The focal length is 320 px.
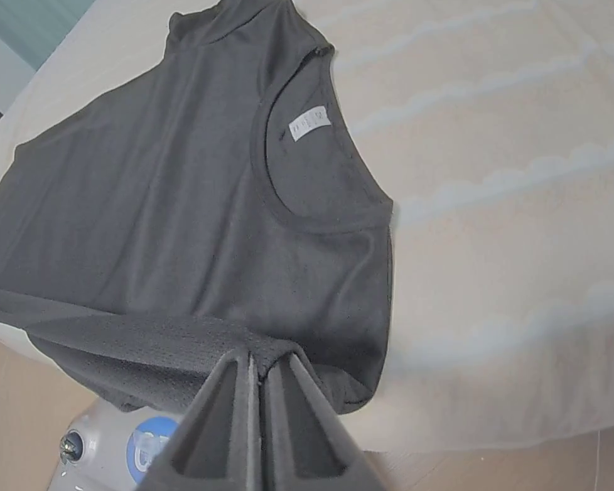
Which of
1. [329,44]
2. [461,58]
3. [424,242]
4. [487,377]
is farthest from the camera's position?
[329,44]

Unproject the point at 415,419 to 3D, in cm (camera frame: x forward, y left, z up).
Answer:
(15.6, -5.5, -8.8)

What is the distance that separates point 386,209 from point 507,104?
112mm

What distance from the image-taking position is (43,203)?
1.084 ft

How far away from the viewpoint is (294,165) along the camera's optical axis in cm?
22.7

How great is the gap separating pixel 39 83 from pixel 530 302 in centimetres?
110.5

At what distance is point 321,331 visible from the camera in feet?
0.585

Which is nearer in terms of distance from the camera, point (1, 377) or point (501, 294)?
point (501, 294)

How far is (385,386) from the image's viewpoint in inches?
6.34

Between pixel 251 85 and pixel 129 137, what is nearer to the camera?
pixel 251 85

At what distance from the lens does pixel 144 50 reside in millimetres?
420

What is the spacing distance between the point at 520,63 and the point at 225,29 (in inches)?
12.96

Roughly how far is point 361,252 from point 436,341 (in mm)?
61

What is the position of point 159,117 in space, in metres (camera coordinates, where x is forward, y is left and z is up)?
(0.312, 0.161, 0.138)

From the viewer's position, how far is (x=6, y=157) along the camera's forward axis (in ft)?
1.605

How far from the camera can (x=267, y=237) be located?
20.9 cm

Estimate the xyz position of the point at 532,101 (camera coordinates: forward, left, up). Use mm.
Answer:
(183, -154, 87)

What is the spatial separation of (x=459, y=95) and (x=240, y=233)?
7.10 inches

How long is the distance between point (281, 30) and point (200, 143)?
15.1cm

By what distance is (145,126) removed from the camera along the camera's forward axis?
12.32 inches

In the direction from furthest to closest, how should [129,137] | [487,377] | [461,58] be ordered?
[129,137], [461,58], [487,377]

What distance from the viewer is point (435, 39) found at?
0.229m

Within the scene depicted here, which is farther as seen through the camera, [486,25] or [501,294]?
[486,25]
